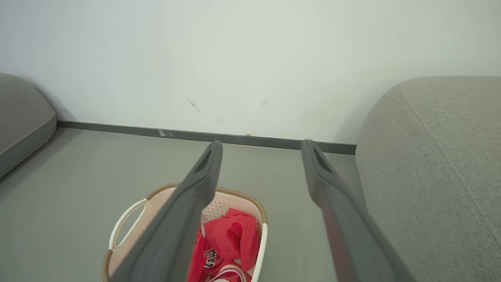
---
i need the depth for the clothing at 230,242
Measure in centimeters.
40
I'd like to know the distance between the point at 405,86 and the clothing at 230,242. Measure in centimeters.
46
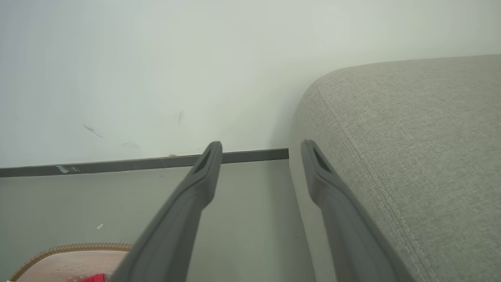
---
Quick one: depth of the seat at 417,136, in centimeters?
19
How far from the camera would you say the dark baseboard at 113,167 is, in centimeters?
65
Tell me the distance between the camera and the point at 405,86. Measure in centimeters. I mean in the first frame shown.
37
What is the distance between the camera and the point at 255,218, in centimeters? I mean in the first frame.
43
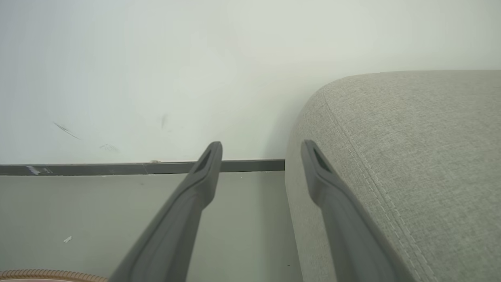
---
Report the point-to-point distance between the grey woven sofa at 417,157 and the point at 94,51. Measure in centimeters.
49
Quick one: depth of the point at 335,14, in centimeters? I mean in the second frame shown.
36
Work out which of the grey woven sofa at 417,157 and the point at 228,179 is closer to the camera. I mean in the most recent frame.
grey woven sofa at 417,157
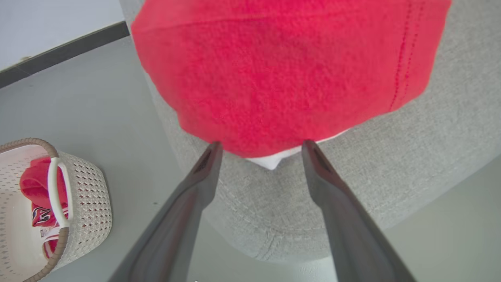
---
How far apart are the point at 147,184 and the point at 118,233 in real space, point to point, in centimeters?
11
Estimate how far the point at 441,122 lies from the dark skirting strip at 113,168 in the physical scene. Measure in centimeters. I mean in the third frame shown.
70
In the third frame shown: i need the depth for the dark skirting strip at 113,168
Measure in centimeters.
58
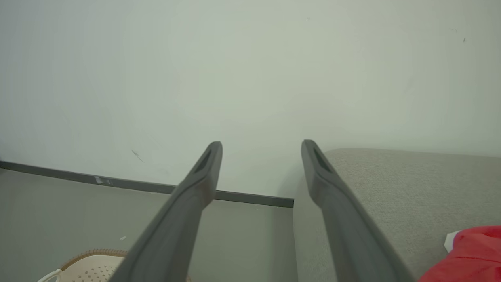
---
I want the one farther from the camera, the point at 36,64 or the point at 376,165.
point at 36,64
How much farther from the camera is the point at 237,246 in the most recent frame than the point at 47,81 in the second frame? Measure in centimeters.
15
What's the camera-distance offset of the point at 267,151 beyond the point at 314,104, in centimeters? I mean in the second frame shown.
30
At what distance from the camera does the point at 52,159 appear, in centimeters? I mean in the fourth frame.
27
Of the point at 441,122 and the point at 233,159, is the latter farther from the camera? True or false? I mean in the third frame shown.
true
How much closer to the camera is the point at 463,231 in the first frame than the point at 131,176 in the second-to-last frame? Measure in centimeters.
23
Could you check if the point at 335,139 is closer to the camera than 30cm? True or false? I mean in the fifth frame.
false
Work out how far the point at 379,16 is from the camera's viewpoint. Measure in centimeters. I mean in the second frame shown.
36
